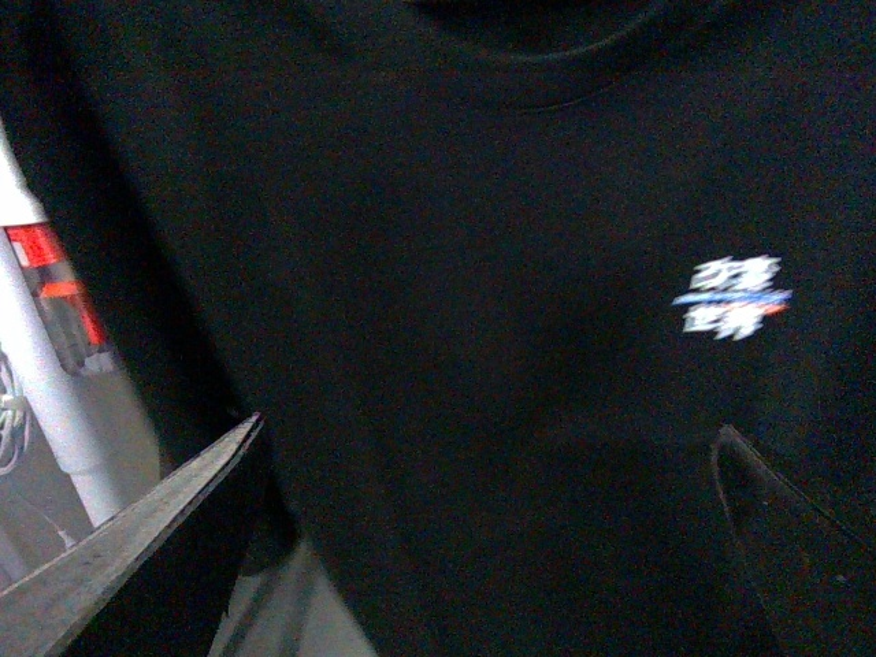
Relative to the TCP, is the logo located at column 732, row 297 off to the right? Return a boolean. true
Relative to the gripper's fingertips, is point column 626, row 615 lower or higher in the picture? lower
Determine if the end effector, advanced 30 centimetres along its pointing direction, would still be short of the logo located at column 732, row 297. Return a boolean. false
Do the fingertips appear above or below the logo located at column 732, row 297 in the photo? below
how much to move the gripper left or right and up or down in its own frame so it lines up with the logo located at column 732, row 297 11.9 centimetres right / 3.7 centimetres down
